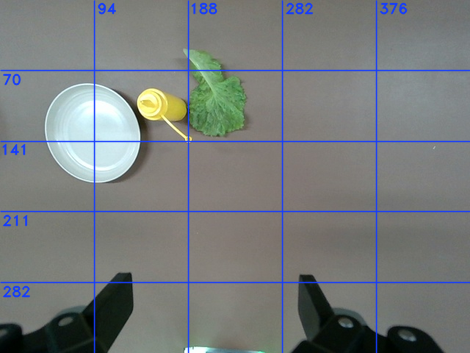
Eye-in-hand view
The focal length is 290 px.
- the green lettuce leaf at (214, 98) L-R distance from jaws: left 28 mm
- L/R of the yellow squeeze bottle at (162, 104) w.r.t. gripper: left
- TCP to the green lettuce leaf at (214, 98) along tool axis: 404 mm
